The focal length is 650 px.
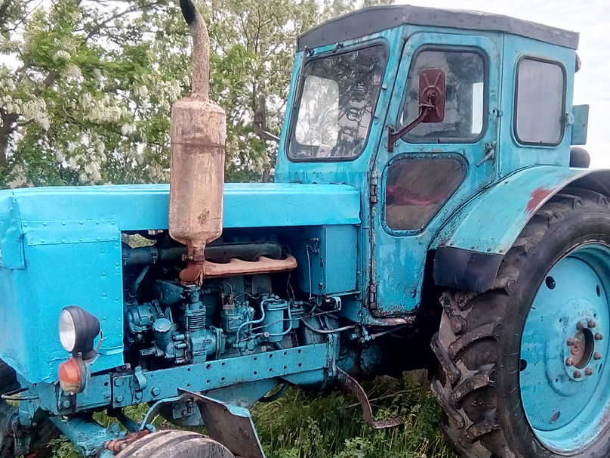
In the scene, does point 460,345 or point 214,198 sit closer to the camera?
point 214,198

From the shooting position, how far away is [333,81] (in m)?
3.71

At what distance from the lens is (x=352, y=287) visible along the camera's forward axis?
333 centimetres

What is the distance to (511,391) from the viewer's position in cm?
314

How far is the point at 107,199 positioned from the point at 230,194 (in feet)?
1.79

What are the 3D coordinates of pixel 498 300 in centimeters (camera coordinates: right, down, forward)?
(94, 35, 314)

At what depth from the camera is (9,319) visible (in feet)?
8.56

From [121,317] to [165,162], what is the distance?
571 centimetres

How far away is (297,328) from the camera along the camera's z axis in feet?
10.9

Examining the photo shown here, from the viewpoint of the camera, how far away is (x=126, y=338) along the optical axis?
2.80m

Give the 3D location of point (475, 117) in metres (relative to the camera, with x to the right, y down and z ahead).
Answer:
(0.92, -0.59, 3.52)

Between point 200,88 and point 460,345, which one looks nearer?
point 200,88

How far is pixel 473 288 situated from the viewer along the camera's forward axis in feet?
10.3

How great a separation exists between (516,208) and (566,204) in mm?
457

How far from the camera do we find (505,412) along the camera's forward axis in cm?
313

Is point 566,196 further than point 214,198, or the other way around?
point 566,196

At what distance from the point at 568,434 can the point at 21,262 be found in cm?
306

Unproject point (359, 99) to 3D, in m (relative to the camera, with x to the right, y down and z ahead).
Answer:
(0.29, -0.68, 3.48)

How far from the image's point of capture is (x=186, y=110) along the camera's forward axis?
2.47 metres

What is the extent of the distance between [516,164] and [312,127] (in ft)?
3.86

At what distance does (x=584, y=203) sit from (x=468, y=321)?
0.99 metres
